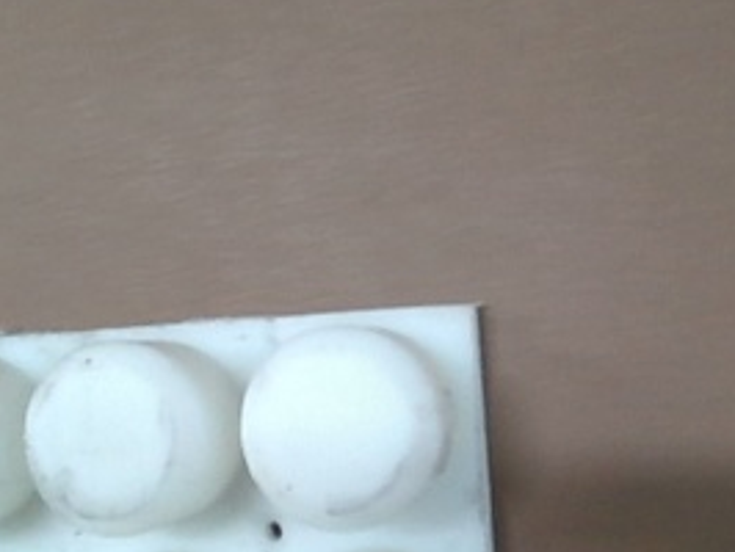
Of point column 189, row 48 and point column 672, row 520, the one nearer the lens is point column 672, row 520.
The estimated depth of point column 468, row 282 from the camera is 16.3 cm.
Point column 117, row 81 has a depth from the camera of 18.0 cm.
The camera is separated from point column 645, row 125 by 15.9 cm.
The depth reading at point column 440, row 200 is 16.5 cm.
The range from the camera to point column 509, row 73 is 16.4 cm.
